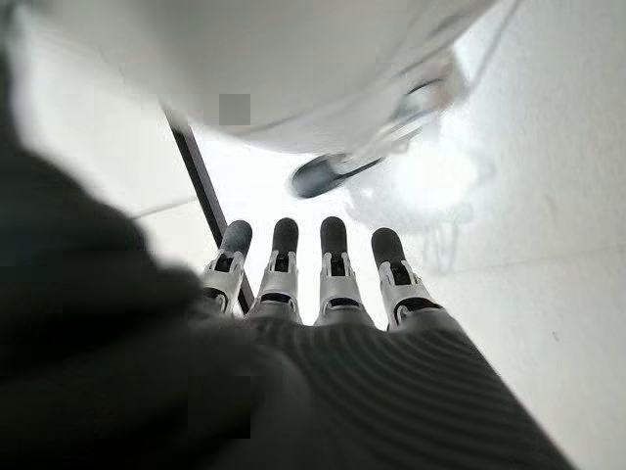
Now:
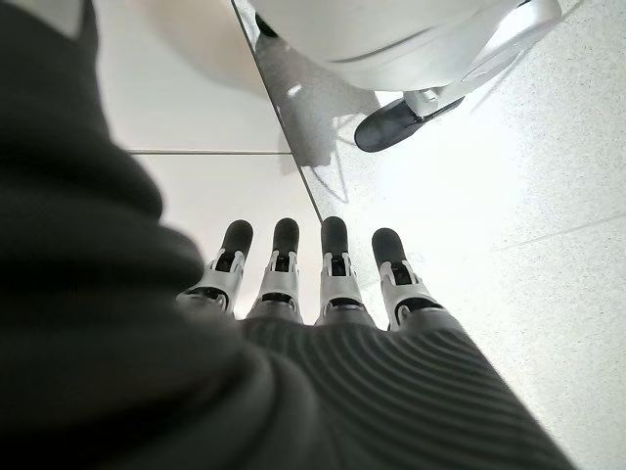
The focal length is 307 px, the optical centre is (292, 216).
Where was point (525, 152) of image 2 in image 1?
[380, 211]
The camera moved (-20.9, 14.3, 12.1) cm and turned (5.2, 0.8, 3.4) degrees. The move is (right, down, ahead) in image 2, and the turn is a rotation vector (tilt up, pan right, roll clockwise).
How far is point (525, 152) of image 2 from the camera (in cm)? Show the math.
In image 1: (380, 211)
Lens distortion: too large to triangulate
Depth by eye ≈ 52.4 cm
